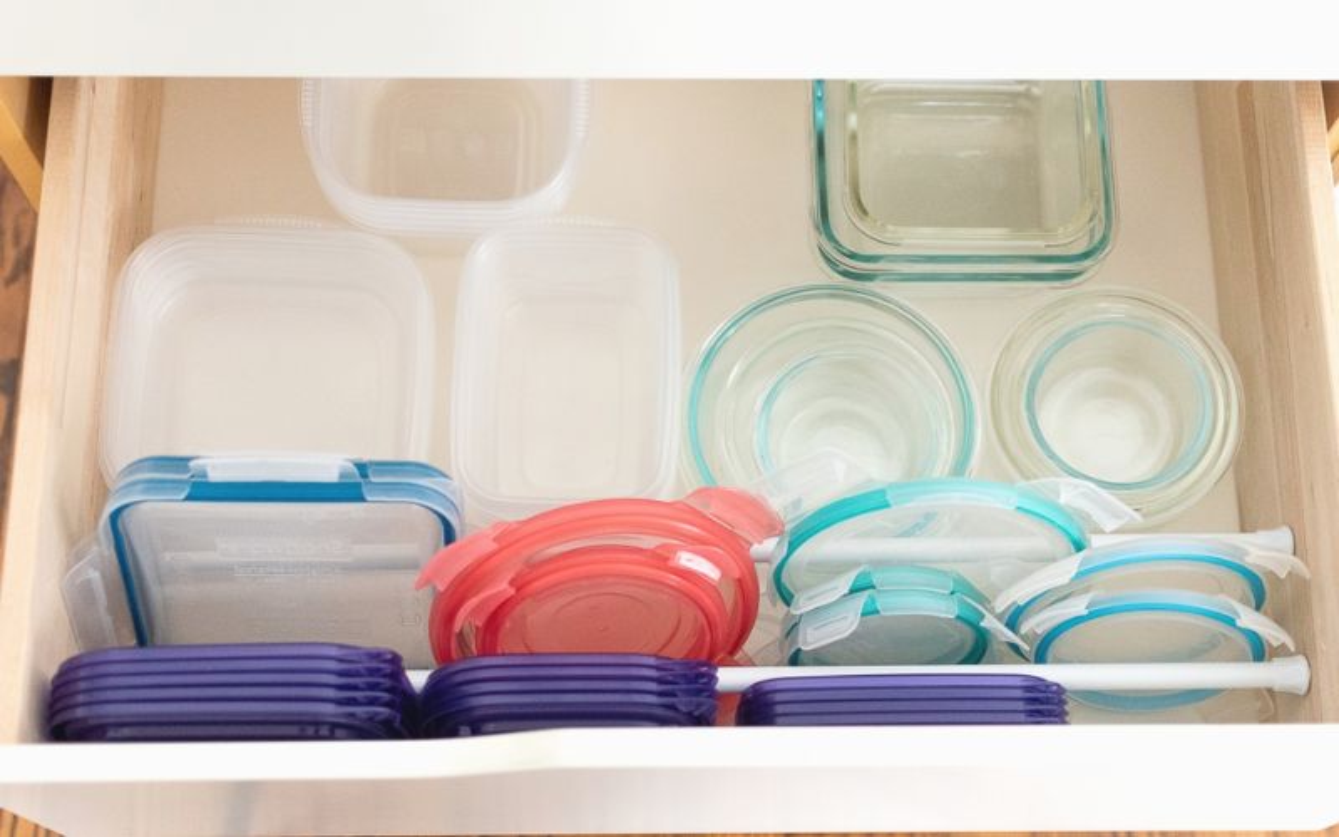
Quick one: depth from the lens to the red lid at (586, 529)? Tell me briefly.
42.8 in, roughly.
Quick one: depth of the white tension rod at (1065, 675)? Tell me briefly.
43.6 in, roughly.
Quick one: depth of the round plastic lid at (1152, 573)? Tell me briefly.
46.9 in, roughly.
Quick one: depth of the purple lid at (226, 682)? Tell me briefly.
41.1 in, roughly.
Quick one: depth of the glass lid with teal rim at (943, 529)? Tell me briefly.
45.4 in, roughly.
